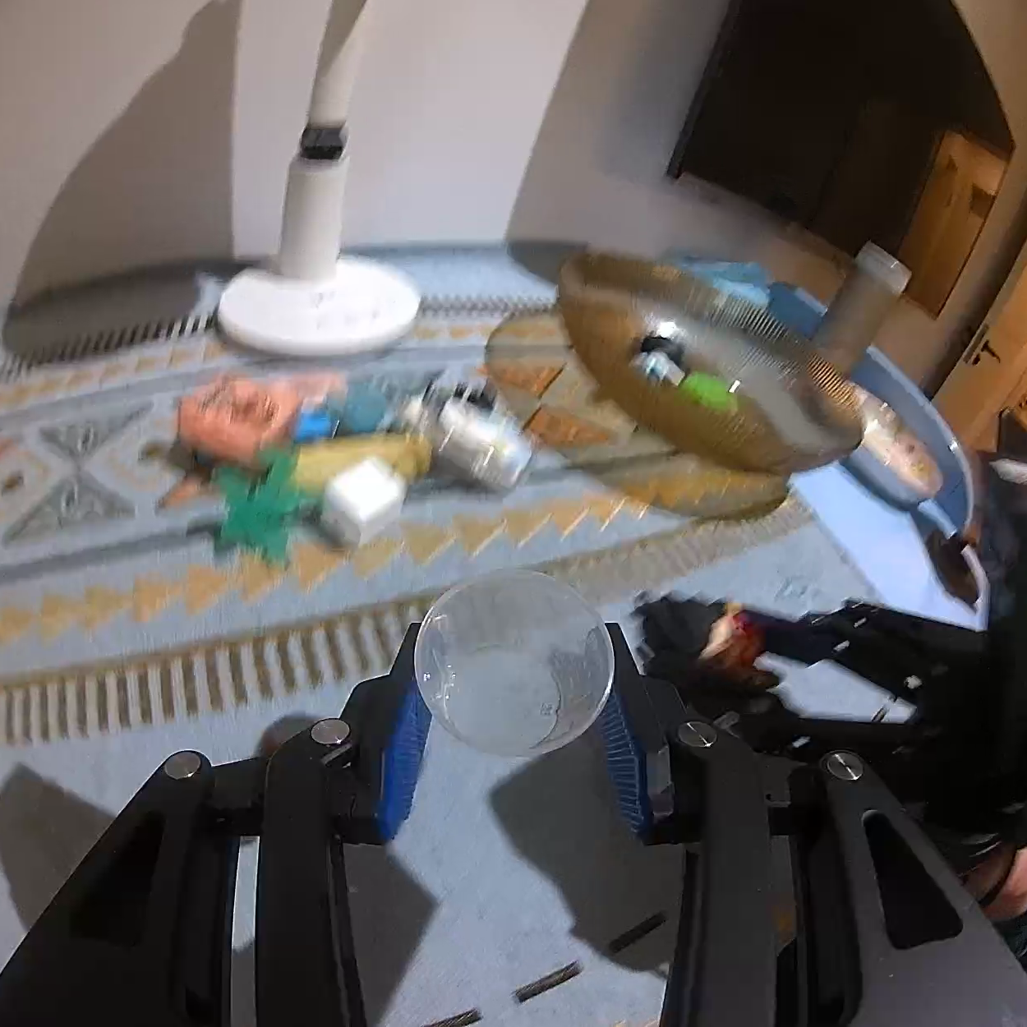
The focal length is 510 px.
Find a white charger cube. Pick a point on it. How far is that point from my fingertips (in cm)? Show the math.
Where the fingertips would meet: at (509, 639), depth ~ 13.1 cm
White charger cube: at (362, 498), depth ~ 21.4 cm
Forward = object depth - fingertip depth = 21.4 - 13.1 = 8.3 cm
Right of the fingertips ~ -6.4 cm
Down from the fingertips ~ -3.9 cm
Straight-line distance = sqrt(forward**2 + right**2 + down**2) = sqrt(8.3**2 + (-6.4)**2 + (-3.9)**2) = 11.2 cm
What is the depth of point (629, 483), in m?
0.31
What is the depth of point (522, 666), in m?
0.13
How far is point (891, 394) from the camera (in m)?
0.50
